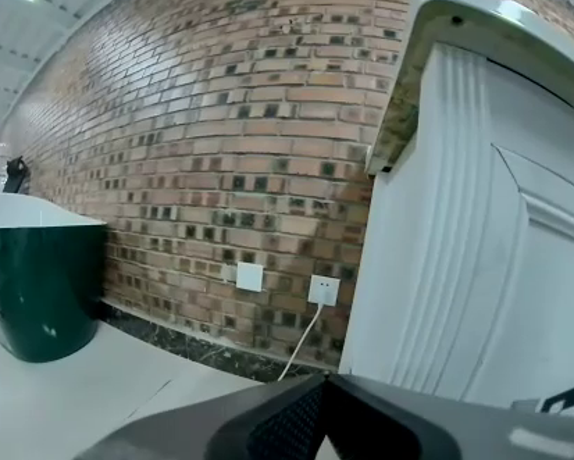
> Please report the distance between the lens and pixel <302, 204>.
62.6 centimetres
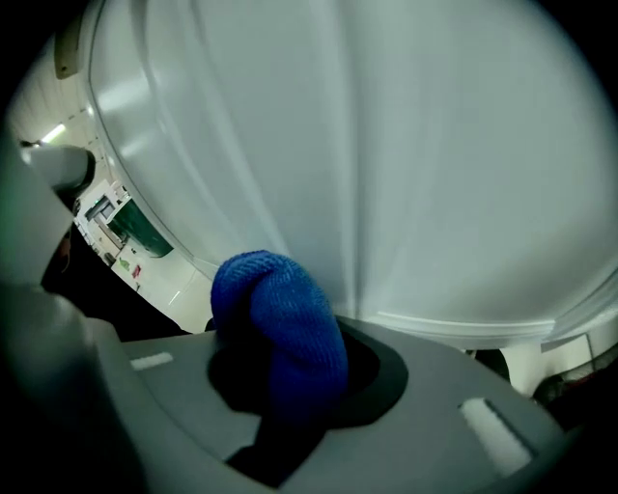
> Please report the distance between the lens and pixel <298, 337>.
6.0 centimetres
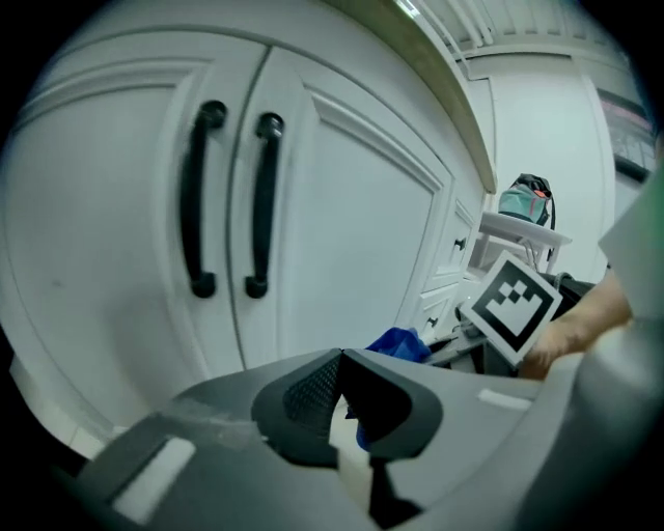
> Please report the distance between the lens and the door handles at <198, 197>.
6.6 centimetres
